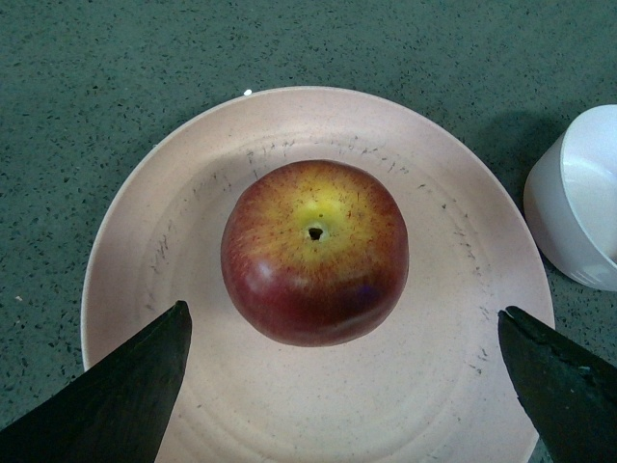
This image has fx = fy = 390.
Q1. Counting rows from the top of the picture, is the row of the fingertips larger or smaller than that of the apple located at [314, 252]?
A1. larger

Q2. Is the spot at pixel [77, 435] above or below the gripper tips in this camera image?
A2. below

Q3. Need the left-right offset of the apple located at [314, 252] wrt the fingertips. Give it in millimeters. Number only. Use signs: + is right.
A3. -7

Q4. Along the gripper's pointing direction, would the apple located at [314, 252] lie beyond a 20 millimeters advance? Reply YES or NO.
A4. YES

